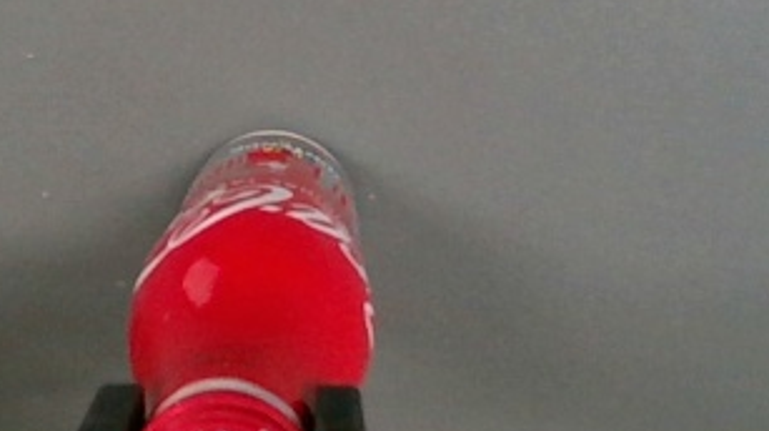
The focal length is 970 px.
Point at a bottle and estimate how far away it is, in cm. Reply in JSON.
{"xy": [249, 309], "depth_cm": 17.6}
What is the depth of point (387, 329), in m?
0.33
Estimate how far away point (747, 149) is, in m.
0.32
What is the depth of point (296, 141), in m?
0.31
